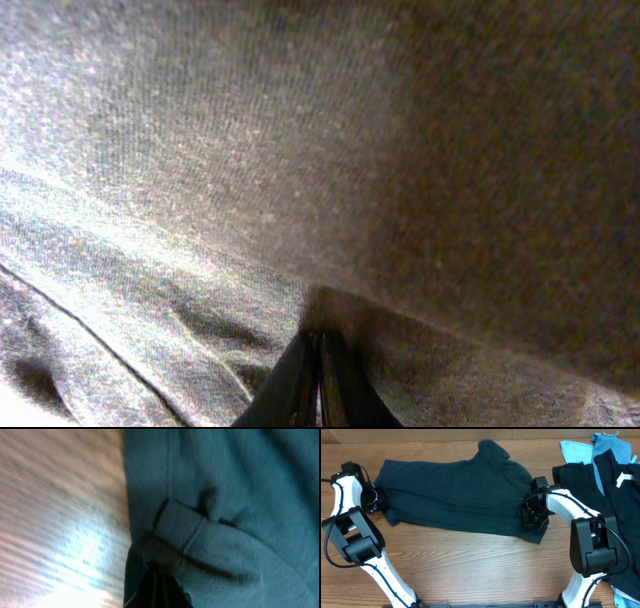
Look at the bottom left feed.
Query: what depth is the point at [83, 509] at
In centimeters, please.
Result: approx. 8.8 centimeters
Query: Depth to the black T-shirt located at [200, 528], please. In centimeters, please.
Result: approx. 9.9 centimeters
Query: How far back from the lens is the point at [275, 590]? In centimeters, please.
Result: approx. 12.8 centimeters
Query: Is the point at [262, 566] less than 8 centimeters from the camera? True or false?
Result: false
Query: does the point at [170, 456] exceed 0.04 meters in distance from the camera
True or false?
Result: true
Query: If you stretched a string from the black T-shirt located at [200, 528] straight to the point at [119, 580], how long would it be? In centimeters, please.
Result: approx. 6.5 centimeters
